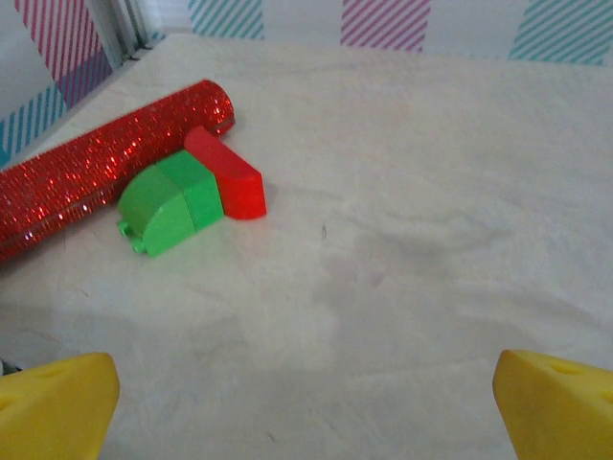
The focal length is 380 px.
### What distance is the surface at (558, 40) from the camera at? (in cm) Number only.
36.6

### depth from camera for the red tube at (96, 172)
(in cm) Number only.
20.7

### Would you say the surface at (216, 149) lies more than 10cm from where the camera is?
yep

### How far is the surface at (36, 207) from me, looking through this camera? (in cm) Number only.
19.0

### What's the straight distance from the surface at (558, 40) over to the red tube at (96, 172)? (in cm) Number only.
42.9

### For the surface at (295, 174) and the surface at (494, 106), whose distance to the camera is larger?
surface at (494, 106)

